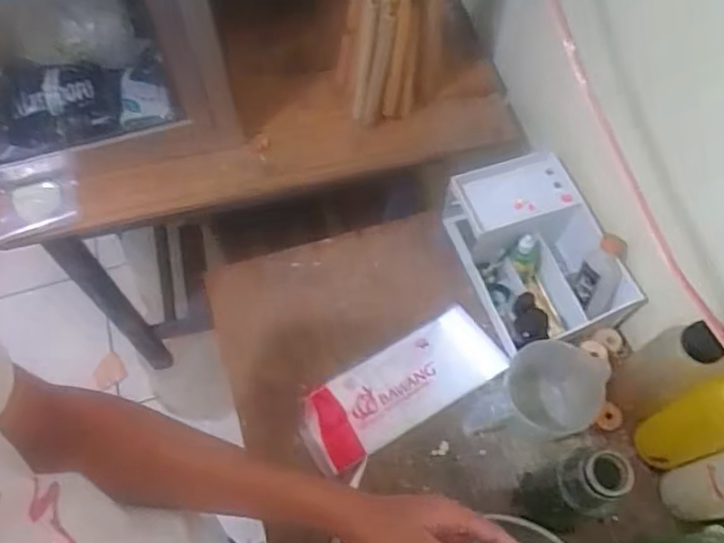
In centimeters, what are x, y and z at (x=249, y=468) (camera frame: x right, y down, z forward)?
(-8.9, 15.6, 48.8)

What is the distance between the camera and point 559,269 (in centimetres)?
83.9

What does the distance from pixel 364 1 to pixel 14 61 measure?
0.42 m

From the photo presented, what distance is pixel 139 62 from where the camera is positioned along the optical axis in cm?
80.0

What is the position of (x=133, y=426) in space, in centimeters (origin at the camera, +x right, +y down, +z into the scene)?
(-17.4, 11.8, 46.8)

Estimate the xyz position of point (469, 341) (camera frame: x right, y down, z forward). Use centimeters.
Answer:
(13.4, 8.8, 78.1)

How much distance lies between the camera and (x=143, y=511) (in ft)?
1.55

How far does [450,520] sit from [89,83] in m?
0.62

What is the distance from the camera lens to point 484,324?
2.648 feet

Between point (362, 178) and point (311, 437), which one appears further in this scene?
point (362, 178)

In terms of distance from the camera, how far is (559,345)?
2.313ft

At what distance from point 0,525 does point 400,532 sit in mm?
308

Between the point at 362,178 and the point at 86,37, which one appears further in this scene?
the point at 362,178

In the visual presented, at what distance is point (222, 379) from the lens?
4.837ft

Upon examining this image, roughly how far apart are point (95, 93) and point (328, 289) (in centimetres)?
37.6

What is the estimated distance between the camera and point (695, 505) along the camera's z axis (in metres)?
0.66

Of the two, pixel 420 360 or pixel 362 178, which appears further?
pixel 362 178

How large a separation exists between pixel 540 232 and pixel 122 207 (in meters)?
0.55

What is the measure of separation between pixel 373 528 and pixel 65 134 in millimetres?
588

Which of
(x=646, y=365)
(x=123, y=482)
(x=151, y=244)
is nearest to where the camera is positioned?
(x=123, y=482)

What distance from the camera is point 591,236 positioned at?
82.4cm

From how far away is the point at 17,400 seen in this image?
43.9 cm

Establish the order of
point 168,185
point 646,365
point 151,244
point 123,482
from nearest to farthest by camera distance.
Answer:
point 123,482 → point 646,365 → point 168,185 → point 151,244
